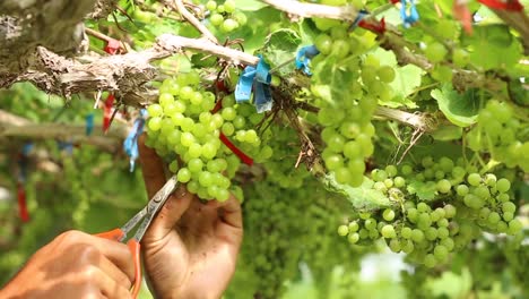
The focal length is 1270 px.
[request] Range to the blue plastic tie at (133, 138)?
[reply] around 147 centimetres
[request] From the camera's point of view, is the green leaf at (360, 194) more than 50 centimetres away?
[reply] yes
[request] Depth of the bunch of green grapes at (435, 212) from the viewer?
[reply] around 128 centimetres
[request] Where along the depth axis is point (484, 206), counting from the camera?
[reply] around 128 centimetres
